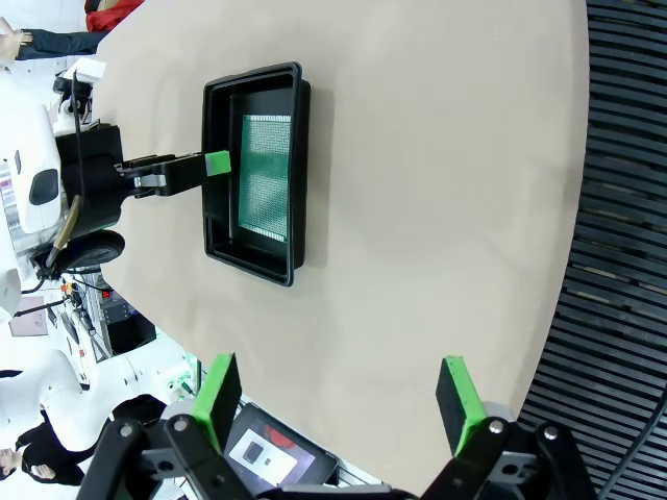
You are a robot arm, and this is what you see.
1. How far off is point x=113, y=349 from whoever took this picture?
224.4 centimetres.
2. How far away from the viewer does point x=591, y=58 sit?
15.0 centimetres.
3. Is point x=294, y=19 nearer to the point the photo was taken from than point x=450, y=56?
No.
4. Tell me the distance from the viewpoint to point x=276, y=127.
32.8 centimetres.
